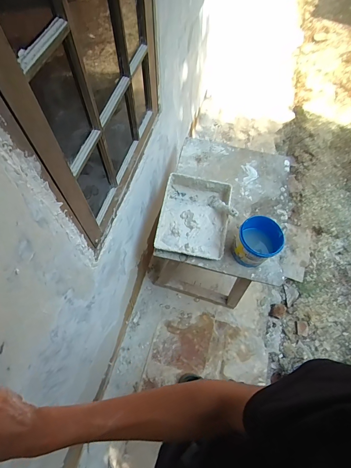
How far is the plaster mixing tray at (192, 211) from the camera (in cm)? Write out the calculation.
Edge pixels: (200, 178), (185, 255)
True size: about 33.1 cm
Size in the image = sqrt((200 - 185)^2 + (255 - 178)^2) = 78 px
Focal length: about 270 px
Distance = focal length * true size / size in the image = 270 * 33.1 / 78 = 114.6 cm
